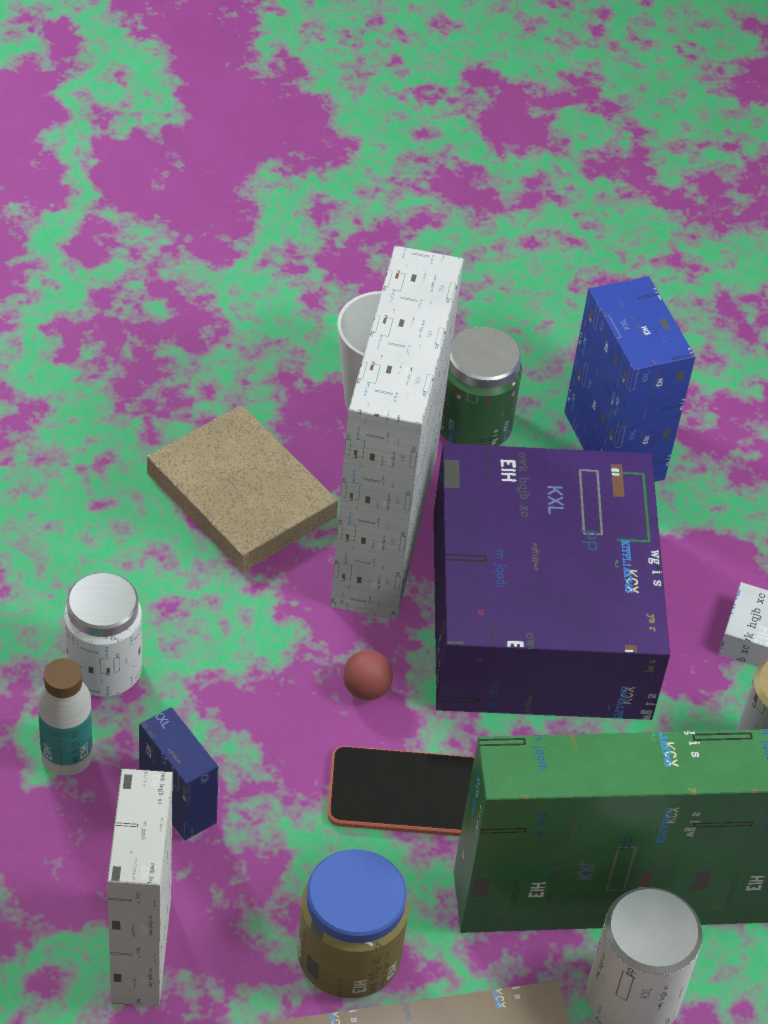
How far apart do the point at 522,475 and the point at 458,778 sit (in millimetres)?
279

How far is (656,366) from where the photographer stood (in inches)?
83.24

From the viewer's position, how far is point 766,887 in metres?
1.911

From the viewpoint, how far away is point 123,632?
199.1 centimetres

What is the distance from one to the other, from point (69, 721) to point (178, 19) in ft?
3.215

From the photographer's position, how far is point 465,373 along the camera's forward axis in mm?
2182

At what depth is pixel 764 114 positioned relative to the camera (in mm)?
2593

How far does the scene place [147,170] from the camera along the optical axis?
8.095 ft

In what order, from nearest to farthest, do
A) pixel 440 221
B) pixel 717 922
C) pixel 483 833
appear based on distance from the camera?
pixel 483 833, pixel 717 922, pixel 440 221

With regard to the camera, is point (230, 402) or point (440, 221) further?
point (440, 221)

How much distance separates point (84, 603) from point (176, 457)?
24.7 cm

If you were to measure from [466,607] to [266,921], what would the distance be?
0.309m

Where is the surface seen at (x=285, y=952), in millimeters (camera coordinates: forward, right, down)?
(1907, -78, 347)

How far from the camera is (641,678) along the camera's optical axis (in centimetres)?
202.8

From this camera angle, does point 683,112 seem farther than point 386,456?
Yes

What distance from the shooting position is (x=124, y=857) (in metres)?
1.742

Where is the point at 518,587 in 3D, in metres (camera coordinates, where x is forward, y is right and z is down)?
(2.036, 0.113, 0.063)
